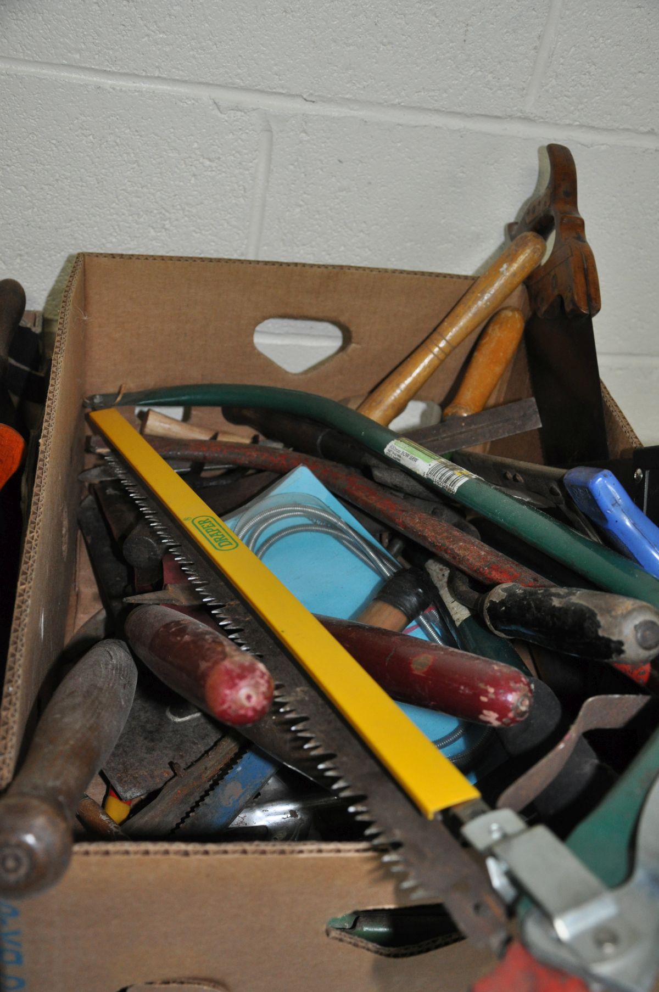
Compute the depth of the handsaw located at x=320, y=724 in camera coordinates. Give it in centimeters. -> 78.9 centimeters.
